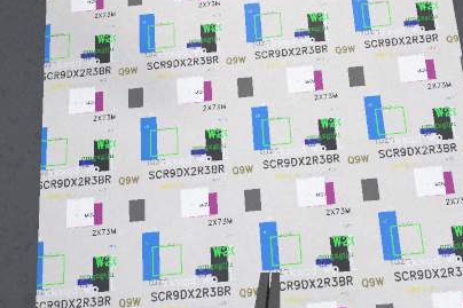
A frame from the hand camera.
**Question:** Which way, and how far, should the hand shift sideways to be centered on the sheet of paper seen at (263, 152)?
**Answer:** Left by 0.4 inches.

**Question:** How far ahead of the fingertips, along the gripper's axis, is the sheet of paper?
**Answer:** 3.8 inches.

